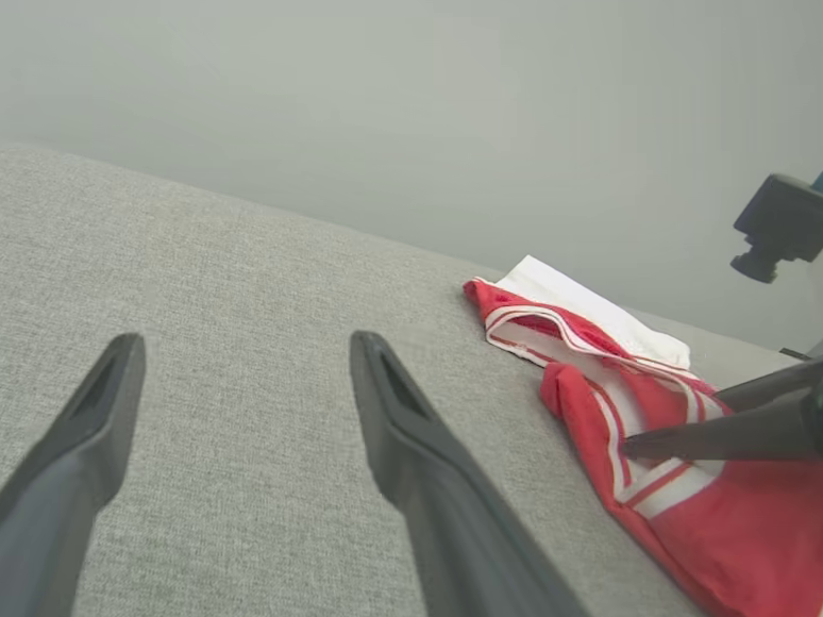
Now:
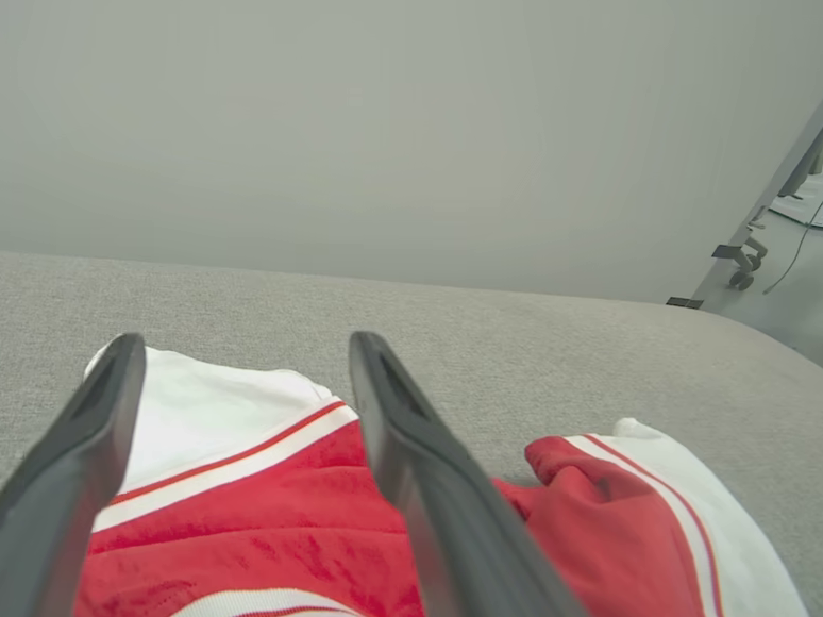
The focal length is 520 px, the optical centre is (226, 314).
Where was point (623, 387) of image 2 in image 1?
hidden
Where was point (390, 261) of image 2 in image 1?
[489, 250]
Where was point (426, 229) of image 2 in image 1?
[538, 223]
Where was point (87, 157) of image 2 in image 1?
[194, 82]
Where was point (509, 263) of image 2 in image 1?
[620, 277]
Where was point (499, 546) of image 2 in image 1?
on the gripper
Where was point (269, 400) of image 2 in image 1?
hidden
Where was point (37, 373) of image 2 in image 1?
[125, 286]
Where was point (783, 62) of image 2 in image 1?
out of view
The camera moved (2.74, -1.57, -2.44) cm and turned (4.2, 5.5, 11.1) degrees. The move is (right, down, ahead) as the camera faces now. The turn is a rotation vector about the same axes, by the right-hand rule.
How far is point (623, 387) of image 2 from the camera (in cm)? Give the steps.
In image 1: hidden, so can't triangulate
Depth by eye ~ 37.7 cm
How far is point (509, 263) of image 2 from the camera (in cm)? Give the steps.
In image 1: (620, 277)
Lens distortion: too large to triangulate
Depth by eye ~ 72.8 cm
